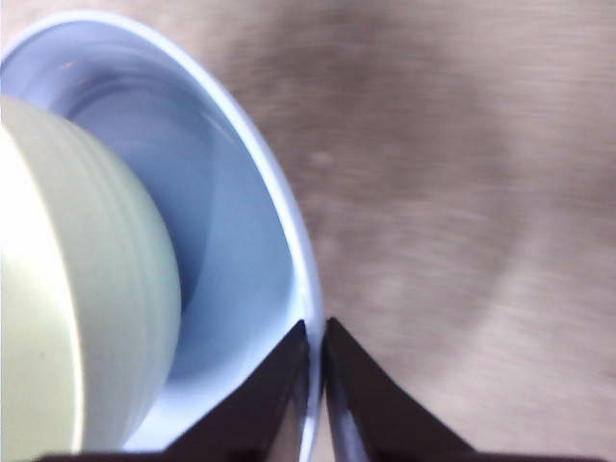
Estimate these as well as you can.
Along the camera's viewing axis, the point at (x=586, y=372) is 0.152 m out.
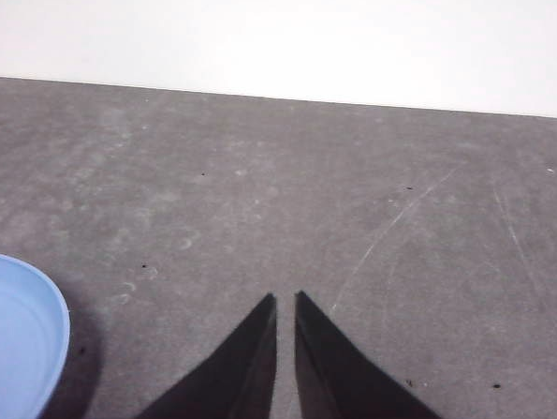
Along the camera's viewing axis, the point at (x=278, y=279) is 0.319 m out.
